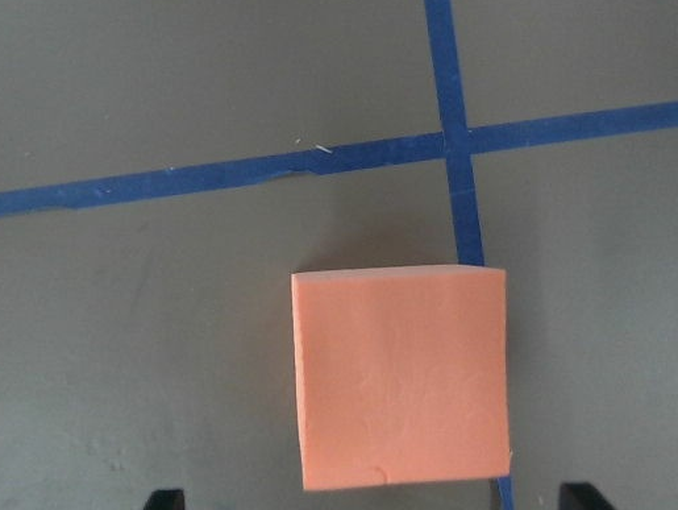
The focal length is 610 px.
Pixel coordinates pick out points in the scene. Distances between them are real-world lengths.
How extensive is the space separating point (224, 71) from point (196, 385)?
11.7cm

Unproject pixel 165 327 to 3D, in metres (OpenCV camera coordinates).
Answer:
(-0.065, 0.027, 0.226)

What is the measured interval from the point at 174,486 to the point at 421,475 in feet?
0.343

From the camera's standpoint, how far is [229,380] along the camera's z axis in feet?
0.748

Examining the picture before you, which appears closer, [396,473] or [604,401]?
[396,473]

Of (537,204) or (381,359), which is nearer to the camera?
(381,359)

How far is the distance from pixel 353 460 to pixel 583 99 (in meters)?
0.160

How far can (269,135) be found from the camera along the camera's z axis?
227 mm

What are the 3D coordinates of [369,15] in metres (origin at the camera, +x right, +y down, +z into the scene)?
(0.011, -0.088, 0.230)

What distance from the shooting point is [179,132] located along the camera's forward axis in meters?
0.225

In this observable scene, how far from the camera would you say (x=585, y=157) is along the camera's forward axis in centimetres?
23.6

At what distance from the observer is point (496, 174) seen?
0.234 m

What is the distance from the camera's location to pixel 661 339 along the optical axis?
0.787 feet

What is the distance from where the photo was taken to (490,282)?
0.174 meters

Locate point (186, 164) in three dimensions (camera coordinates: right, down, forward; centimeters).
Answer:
(-5.6, -3.3, 22.5)

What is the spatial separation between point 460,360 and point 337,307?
0.124 feet

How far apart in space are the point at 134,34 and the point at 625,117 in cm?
18.6

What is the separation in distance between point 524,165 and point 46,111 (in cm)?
17.8

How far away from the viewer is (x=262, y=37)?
0.227 m

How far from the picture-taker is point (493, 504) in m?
0.236

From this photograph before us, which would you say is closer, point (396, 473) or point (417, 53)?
point (396, 473)
